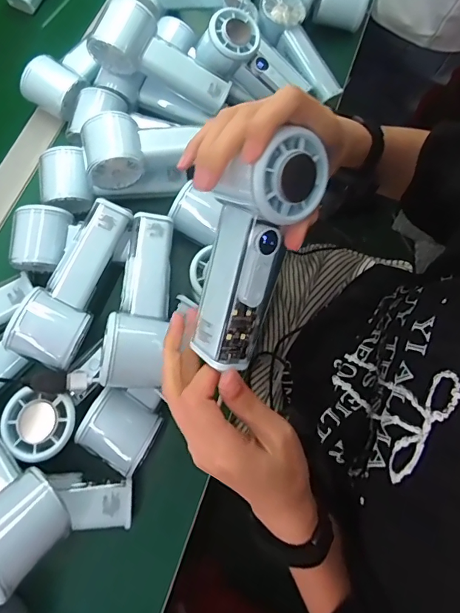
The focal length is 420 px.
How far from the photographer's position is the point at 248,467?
11.13 inches

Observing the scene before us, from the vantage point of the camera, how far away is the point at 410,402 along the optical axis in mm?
330

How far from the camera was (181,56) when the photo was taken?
0.40 m

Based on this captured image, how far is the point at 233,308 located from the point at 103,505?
0.740ft

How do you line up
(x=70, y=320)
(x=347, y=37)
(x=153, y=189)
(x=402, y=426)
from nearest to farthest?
1. (x=402, y=426)
2. (x=70, y=320)
3. (x=153, y=189)
4. (x=347, y=37)

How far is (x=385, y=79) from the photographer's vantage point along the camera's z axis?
618mm

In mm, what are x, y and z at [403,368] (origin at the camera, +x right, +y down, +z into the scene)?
(128, 39, 349)

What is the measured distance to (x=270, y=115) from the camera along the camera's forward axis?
21.0cm

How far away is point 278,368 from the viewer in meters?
0.60

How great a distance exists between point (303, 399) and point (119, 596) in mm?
259

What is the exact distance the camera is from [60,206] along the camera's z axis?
40.3cm

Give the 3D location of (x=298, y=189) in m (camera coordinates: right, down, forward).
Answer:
(0.039, -0.071, 0.241)

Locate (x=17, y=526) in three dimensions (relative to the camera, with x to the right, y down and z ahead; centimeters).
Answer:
(-14.6, 14.1, 31.9)

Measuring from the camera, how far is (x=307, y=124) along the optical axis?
232mm

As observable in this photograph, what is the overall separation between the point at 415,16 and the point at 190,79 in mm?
397

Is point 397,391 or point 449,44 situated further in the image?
point 449,44

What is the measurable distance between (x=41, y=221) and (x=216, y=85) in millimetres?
229

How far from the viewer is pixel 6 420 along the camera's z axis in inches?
14.11

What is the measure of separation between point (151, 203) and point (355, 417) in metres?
0.29

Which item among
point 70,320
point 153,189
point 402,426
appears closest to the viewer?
point 402,426

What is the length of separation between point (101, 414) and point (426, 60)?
0.65 m

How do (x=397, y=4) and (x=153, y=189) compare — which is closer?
(x=153, y=189)

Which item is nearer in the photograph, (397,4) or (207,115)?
(207,115)
